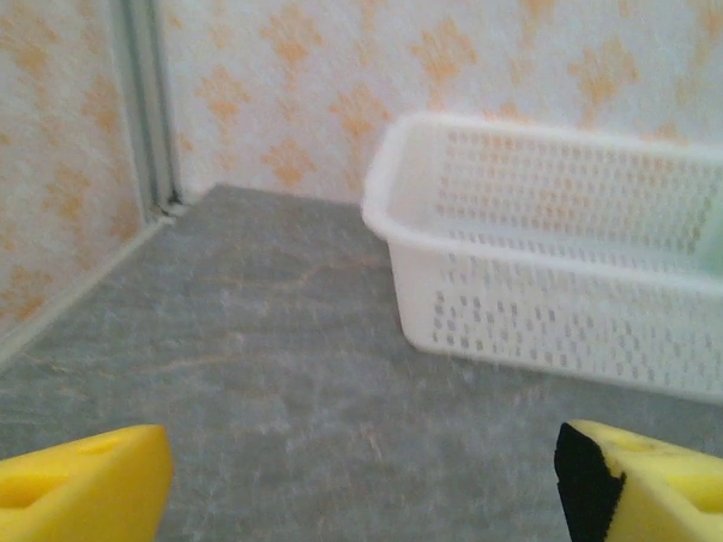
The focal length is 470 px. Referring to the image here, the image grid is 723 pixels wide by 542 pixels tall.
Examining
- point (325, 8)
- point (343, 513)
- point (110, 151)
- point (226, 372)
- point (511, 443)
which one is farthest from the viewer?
point (110, 151)

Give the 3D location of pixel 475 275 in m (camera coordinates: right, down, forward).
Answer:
(0.059, 0.002, 0.247)

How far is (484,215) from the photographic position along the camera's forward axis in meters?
0.471

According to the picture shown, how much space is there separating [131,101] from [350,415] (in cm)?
38.7

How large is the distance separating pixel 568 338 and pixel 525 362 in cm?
3.8

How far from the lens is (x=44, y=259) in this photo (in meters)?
0.395

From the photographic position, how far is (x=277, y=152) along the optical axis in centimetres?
50.5

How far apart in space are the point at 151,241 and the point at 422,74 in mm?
292

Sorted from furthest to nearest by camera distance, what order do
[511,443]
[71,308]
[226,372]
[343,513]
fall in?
[71,308] → [226,372] → [511,443] → [343,513]

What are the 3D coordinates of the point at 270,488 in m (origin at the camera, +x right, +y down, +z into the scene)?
(-0.045, 0.107, 0.229)

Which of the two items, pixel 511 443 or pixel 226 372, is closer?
pixel 511 443

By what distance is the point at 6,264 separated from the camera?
0.357 metres

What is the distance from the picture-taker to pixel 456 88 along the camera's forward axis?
44.4 cm

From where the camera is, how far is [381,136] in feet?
1.568

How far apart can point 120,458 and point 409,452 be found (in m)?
0.200

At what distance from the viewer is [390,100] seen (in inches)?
18.08

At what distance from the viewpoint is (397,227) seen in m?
0.247

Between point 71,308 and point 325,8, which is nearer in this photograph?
point 71,308

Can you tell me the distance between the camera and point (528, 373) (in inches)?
12.40

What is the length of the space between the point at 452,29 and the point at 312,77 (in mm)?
138

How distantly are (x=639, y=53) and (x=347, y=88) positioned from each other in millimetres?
258

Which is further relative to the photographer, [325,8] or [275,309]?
[325,8]

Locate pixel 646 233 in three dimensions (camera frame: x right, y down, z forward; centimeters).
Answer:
(27.5, -3.6, 45.6)
